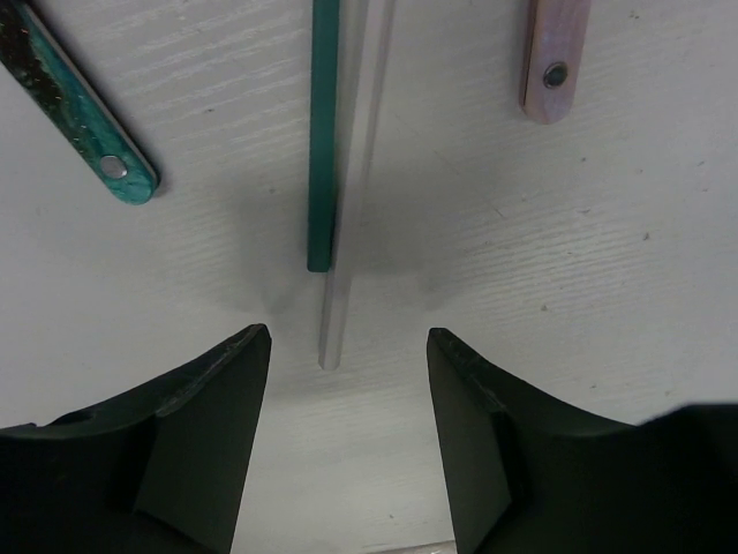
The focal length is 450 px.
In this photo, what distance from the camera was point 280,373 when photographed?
17.0 centimetres

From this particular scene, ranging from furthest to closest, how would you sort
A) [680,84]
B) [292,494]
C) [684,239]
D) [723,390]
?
[292,494] → [723,390] → [684,239] → [680,84]

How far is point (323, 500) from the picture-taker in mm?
229

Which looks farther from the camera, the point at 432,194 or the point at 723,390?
the point at 723,390

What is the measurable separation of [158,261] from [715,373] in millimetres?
217

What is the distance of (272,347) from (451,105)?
0.329ft

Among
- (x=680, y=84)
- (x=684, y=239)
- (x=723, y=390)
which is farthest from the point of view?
(x=723, y=390)

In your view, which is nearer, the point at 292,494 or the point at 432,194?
the point at 432,194

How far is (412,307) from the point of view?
0.505 ft

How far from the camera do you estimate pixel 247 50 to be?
10.4 centimetres

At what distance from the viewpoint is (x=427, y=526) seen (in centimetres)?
25.2

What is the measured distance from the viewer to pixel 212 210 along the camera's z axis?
0.421 ft

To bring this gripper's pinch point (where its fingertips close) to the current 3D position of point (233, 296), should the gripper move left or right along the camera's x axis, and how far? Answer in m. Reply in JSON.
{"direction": "left", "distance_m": 0.037}

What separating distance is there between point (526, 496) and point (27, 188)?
140 mm

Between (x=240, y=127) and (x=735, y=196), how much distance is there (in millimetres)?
145

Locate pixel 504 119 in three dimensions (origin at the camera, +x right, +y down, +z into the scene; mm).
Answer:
(36, -43, 117)

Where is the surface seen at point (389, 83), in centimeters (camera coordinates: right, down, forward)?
(0.6, -4.9, 11.0)

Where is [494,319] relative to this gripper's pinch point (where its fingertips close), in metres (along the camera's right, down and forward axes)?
(0.051, -0.005, 0.009)

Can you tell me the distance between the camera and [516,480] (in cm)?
6.5

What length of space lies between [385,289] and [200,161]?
0.068 meters

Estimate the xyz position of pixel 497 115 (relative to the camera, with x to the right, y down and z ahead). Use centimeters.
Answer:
(3.4, -4.3, 11.6)

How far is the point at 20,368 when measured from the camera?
0.533 feet

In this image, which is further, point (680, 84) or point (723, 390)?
point (723, 390)

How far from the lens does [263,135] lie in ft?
0.381

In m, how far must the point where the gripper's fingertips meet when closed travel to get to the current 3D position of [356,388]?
0.037

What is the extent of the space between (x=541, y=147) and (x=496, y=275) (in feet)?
0.141

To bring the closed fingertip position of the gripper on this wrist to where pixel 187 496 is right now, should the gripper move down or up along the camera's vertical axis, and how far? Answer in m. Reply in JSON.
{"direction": "down", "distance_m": 0.023}
